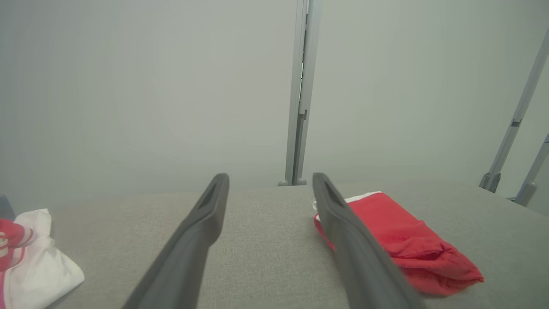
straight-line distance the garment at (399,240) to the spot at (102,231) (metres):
0.420
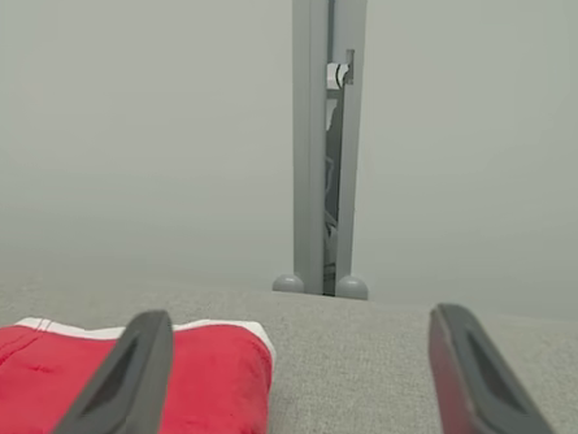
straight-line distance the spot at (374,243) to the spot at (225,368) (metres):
0.483
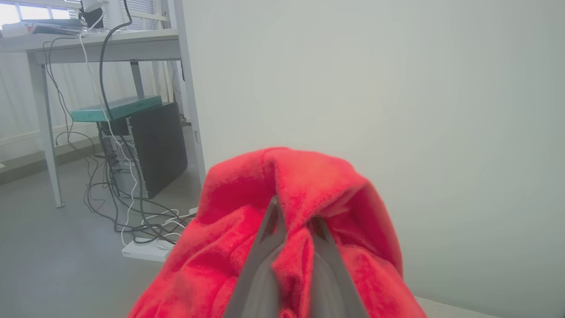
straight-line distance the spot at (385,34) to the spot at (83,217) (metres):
1.464
